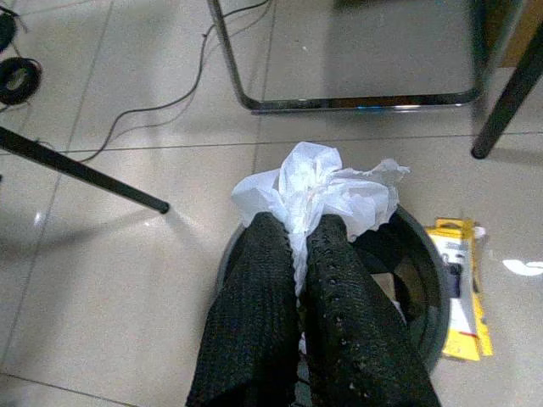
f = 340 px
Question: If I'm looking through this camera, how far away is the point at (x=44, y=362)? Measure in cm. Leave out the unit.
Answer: 80.3

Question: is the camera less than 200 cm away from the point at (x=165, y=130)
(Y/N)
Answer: Y

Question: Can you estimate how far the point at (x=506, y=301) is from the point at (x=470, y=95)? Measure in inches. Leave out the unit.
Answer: 15.2

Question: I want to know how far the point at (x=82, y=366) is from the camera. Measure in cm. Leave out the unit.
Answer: 76.8

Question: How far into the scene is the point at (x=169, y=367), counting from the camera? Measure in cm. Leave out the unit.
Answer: 70.2

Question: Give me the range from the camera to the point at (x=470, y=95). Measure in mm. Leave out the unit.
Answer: 664

